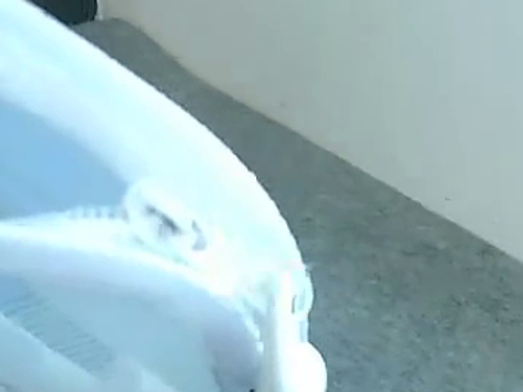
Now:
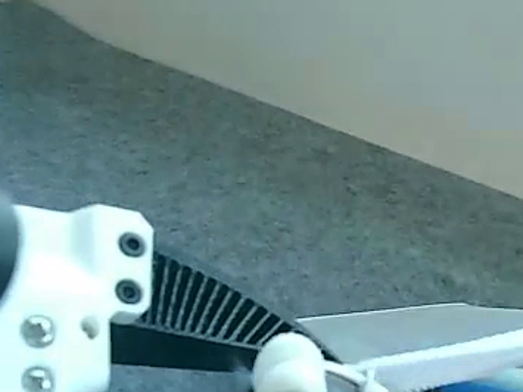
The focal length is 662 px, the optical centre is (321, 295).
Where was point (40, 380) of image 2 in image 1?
moved
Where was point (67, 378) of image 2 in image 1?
moved
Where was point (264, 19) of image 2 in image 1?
[383, 87]
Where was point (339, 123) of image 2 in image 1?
[449, 211]
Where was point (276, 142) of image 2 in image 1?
[375, 225]
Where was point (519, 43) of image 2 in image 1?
out of view
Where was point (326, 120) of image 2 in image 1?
[434, 205]
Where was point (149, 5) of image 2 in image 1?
[258, 50]
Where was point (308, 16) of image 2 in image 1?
[436, 92]
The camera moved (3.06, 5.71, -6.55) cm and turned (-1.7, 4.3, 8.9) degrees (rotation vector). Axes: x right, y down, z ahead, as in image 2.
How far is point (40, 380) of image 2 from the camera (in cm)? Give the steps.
Match in image 1: it moved, so can't triangulate
Estimated depth: about 11.7 cm
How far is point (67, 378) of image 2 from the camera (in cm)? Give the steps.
Match in image 1: it moved, so can't triangulate
Estimated depth: about 11.9 cm
